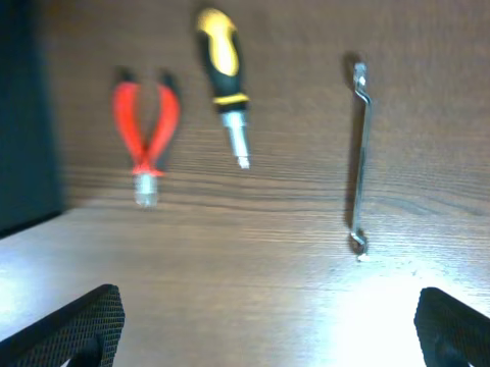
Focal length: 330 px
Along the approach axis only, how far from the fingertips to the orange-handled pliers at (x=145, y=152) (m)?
0.195 meters
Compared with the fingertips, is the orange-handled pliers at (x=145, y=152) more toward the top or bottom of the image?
Top
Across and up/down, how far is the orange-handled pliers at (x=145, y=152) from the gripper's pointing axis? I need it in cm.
Left: 10.6 centimeters, down: 2.3 centimeters
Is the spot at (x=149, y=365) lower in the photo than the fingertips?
Yes
